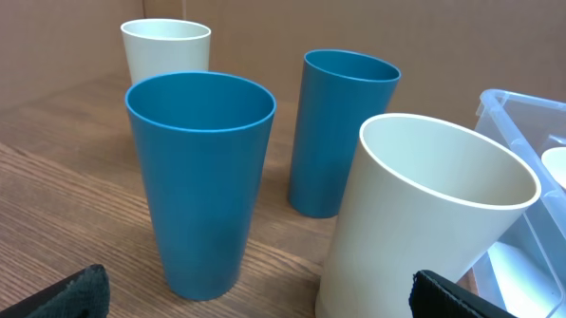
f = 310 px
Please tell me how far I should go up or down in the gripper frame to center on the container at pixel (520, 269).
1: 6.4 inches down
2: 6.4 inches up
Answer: 1
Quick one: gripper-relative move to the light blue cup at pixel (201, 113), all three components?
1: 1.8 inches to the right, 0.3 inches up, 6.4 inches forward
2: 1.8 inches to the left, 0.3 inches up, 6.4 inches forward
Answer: 2
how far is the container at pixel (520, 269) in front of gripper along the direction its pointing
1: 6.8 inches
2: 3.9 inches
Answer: 1
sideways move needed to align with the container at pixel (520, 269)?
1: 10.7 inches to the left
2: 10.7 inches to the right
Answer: 2
